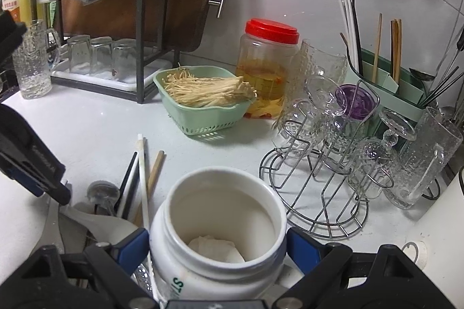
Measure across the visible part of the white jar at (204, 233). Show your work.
Actual size ≈ 6.5 cm
Endpoints: (150, 233), (285, 234)
Size in pixels = sqrt((285 - 150)^2 + (234 - 233)^2) = 135 px
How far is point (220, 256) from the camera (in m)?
0.151
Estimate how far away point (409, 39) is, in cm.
31.4
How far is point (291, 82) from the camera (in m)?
0.400
